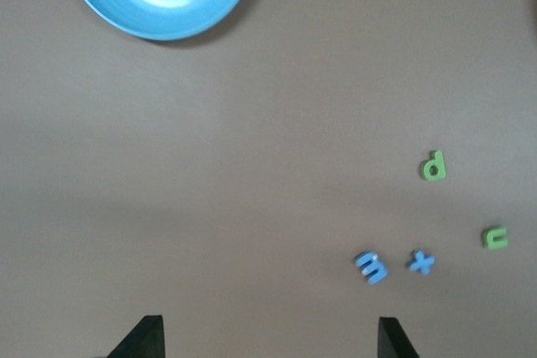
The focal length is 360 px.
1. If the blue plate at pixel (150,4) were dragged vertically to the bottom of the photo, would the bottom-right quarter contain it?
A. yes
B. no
B
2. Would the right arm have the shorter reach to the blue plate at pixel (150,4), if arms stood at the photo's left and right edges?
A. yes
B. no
B
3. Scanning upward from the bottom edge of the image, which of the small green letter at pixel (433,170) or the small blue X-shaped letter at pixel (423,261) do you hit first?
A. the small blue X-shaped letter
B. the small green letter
A
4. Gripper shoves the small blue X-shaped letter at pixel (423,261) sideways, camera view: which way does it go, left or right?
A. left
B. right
B
